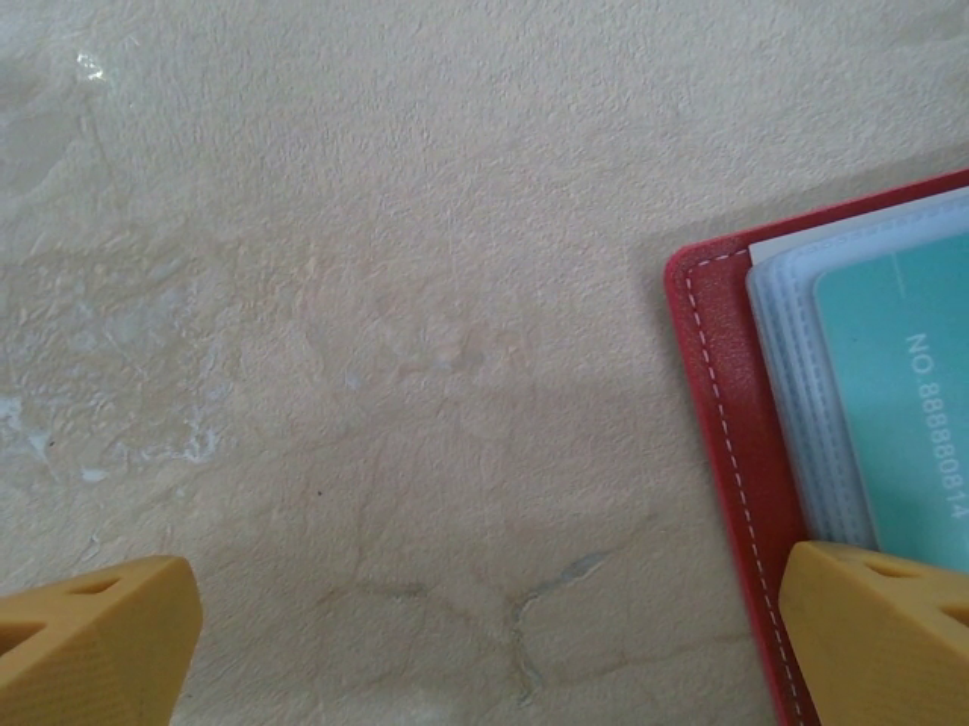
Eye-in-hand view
the teal card at <894, 395> sideways correction: Right by 6 cm.
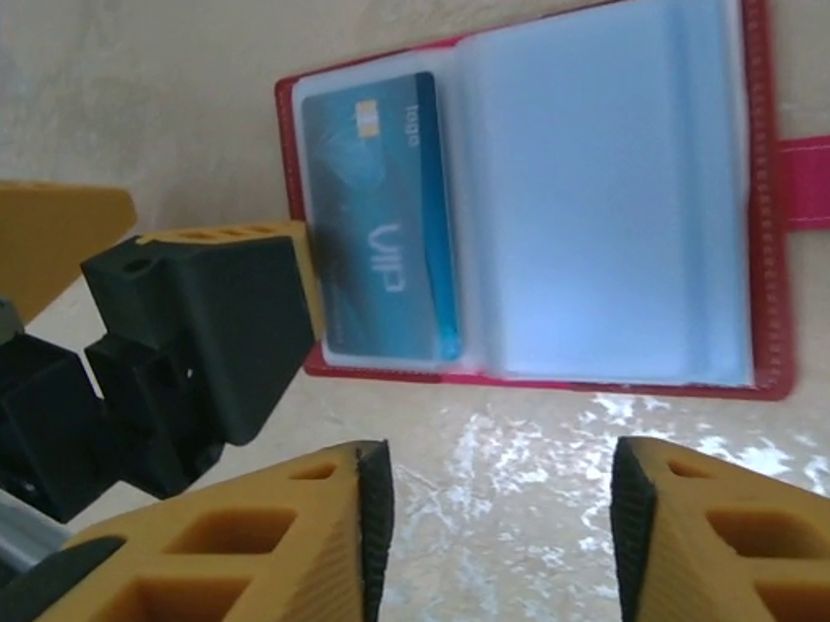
the blue credit card at <381, 229> sideways correction: Left by 4 cm.
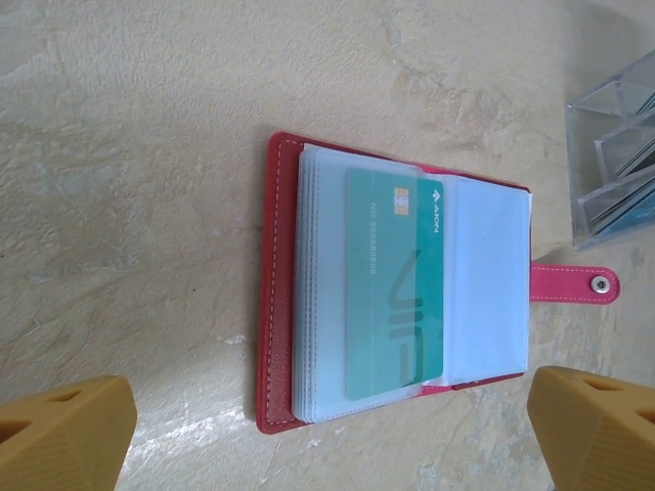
the teal-green credit card at <394, 281> sideways correction: Right by 3 cm.
